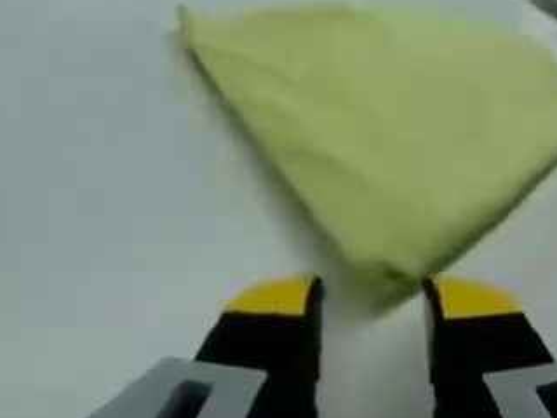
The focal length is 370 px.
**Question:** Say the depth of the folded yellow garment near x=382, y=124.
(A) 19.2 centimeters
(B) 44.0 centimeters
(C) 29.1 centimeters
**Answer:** (A)

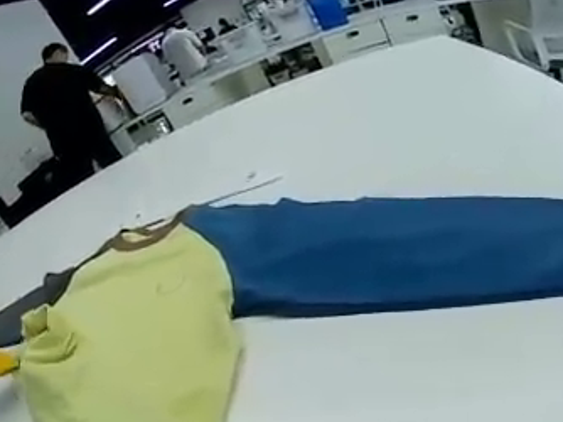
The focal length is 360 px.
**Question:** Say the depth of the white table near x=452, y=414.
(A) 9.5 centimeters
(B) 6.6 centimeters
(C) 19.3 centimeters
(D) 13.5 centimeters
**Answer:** (D)

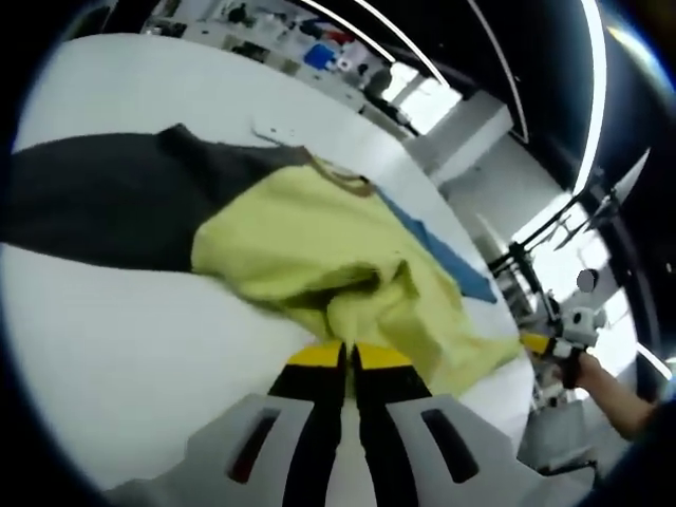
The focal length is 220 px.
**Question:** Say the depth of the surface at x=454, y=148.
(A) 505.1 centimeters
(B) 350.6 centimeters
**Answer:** (B)

